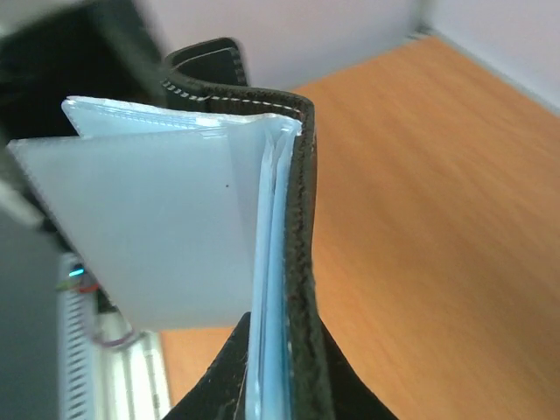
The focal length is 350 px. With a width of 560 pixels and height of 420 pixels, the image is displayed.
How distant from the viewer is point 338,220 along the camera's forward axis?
0.514m

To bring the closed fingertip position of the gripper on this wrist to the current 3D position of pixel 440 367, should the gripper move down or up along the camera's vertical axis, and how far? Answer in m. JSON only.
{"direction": "down", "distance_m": 0.144}

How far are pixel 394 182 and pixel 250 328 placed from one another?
50.2 cm

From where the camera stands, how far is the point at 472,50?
70.2 cm

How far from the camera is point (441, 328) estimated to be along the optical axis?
403mm

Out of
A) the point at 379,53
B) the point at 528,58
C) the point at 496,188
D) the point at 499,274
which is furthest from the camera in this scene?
the point at 379,53

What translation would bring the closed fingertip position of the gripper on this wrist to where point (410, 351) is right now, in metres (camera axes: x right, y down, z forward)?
(0.153, 0.132, 0.299)

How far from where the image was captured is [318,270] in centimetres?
47.4

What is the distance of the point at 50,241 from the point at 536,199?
768 millimetres

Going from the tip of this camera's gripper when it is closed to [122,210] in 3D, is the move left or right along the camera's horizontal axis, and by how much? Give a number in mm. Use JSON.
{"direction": "left", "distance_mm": 52}

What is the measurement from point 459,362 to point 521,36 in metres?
0.566

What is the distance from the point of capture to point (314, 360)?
0.063m

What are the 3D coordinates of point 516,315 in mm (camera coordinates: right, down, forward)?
(279, 126, 396)

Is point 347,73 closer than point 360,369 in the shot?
No

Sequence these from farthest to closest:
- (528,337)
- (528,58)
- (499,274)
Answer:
(528,58) > (499,274) > (528,337)

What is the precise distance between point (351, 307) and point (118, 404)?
309 mm

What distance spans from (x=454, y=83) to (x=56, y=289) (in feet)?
2.557

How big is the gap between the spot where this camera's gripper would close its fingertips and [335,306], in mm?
365

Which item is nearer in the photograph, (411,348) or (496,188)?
(411,348)

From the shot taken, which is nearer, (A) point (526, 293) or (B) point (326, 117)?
(A) point (526, 293)

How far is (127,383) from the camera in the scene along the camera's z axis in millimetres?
428

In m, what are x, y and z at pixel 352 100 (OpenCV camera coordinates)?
(0.146, -0.209, 0.670)

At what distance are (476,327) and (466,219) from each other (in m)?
0.153

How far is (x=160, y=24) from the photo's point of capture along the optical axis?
608 millimetres

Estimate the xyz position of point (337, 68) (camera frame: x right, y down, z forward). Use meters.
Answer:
(0.142, -0.329, 0.813)

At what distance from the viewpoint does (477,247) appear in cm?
45.3

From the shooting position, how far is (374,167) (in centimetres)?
56.3
